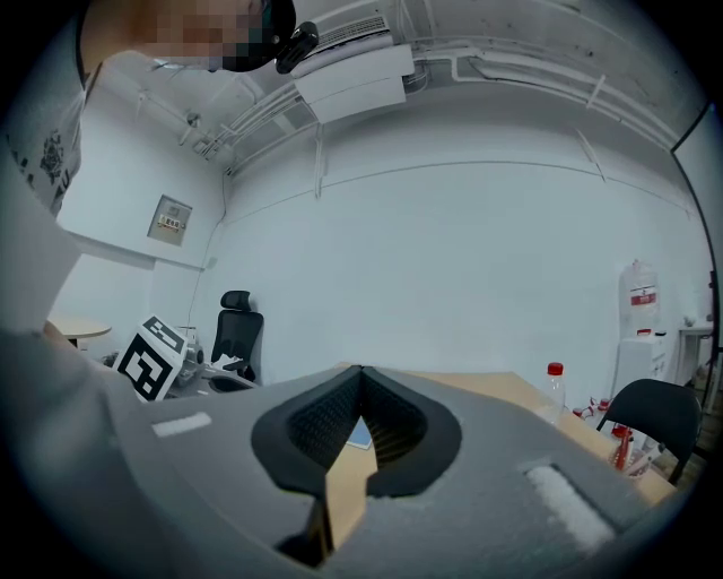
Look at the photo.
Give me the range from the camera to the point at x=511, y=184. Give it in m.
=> 0.808 m from the camera.
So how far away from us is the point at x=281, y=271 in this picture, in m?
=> Depth: 1.318 m.
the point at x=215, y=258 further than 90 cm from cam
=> yes
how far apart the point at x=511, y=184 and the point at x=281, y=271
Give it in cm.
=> ~178.4 cm
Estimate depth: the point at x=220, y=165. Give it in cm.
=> Somewhere near 173.1 cm.
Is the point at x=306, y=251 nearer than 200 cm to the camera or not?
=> yes
